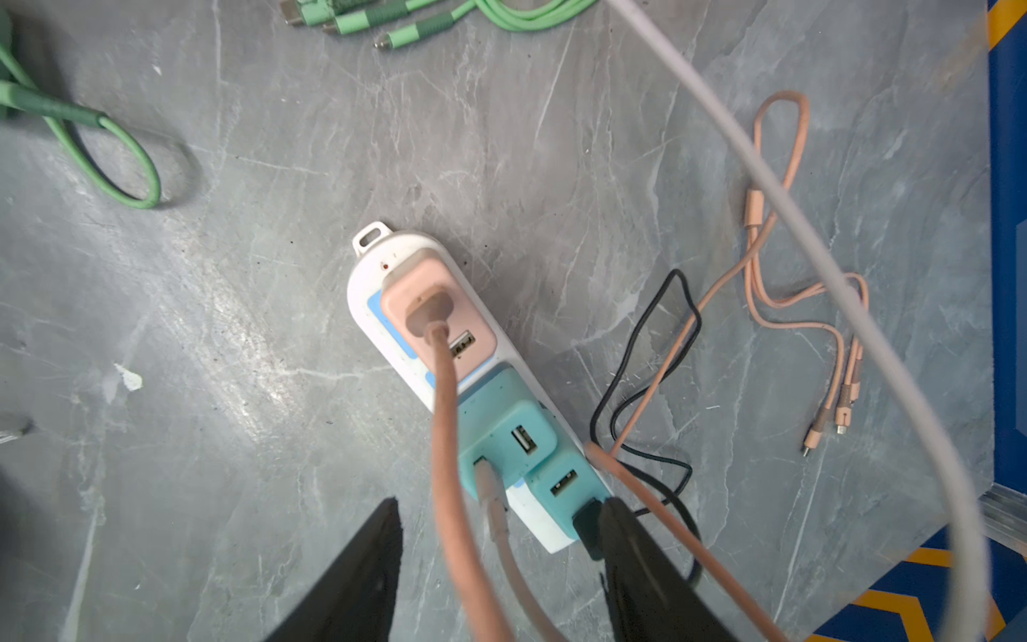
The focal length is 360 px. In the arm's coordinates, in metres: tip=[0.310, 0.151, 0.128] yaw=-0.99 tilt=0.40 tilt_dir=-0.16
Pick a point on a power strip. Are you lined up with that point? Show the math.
Power strip: at (383, 248)
Going straight down, the gripper lands at: (473, 437)
Gap right in the picture ≈ -0.032 m
Gap up in the picture ≈ 0.065 m
Picture right, in the arm's axes = (cos(yaw), sin(yaw)) = (cos(-0.99), sin(-0.99)) = (0.549, -0.836)
Picture up, in the arm's axes = (-sin(yaw), cos(yaw)) = (0.836, 0.549)
Move = gap right · picture right + gap up · picture up = -0.032 · (0.549, -0.836) + 0.065 · (0.836, 0.549) = (0.037, 0.062) m
New position = tip + move = (0.310, 0.151) + (0.037, 0.062) = (0.347, 0.213) m
Distance to move = √(0.037² + 0.062²) = 0.072 m
Lined up (within 0.02 m)? 0.072 ≥ 0.02, so no
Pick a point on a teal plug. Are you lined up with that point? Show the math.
Teal plug: at (508, 431)
Going straight down, the gripper lands at: (473, 437)
Gap right in the picture ≈ 0.013 m
Gap up in the picture ≈ 0.001 m
Picture right, in the arm's axes = (cos(yaw), sin(yaw)) = (cos(-0.99), sin(-0.99)) = (0.549, -0.836)
Picture up, in the arm's axes = (-sin(yaw), cos(yaw)) = (0.836, 0.549)
Move = gap right · picture right + gap up · picture up = 0.013 · (0.549, -0.836) + 0.001 · (0.836, 0.549) = (0.008, -0.010) m
New position = tip + move = (0.310, 0.151) + (0.008, -0.010) = (0.318, 0.141) m
Distance to move = √(0.008² + (-0.010)²) = 0.013 m
Lined up (within 0.02 m)? 0.013 < 0.02, so yes
